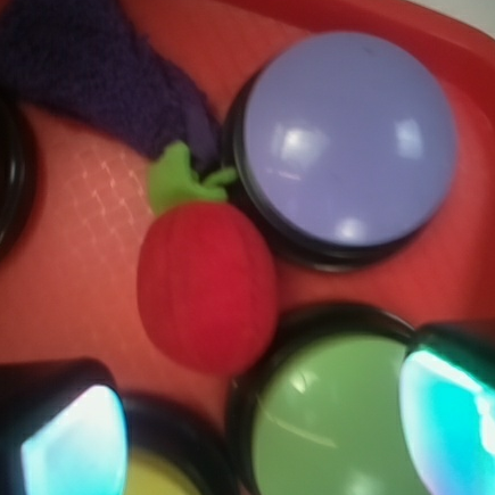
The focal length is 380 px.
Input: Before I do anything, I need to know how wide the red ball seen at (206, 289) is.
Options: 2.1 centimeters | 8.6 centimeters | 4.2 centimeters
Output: 4.2 centimeters
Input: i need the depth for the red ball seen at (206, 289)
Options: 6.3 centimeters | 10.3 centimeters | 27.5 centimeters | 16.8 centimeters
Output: 10.3 centimeters
